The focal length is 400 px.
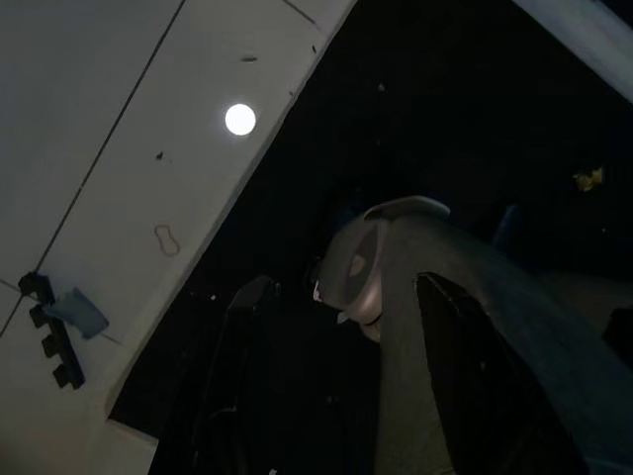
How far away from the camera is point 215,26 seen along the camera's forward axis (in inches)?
21.80

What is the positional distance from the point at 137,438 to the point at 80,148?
50.2cm

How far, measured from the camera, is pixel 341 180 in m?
0.61

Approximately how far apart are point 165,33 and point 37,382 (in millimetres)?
595

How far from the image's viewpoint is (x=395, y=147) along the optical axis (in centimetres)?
60.0

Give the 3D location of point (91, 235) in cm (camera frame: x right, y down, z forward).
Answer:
(-35.9, 0.0, 61.6)

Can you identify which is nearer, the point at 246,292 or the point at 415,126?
the point at 246,292

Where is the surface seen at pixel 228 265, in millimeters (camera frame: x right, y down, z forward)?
(-148, 48, 633)

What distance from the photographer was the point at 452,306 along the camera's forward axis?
9.3cm

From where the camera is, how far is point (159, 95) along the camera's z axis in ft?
1.88

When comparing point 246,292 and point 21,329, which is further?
point 21,329

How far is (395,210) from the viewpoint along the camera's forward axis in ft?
1.01

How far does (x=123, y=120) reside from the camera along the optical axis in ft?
1.90

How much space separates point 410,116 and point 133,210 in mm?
444

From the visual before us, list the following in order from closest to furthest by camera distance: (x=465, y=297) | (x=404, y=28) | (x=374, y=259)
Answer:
(x=465, y=297) → (x=374, y=259) → (x=404, y=28)

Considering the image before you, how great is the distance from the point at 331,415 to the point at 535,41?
678mm

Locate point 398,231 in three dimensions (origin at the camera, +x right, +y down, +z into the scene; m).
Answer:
(0.049, -0.003, 0.262)

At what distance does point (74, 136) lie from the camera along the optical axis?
0.58 metres

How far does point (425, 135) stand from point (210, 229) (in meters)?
0.36

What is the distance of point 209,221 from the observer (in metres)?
0.62

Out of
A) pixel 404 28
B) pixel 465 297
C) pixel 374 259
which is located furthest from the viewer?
pixel 404 28

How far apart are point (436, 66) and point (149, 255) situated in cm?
51.7
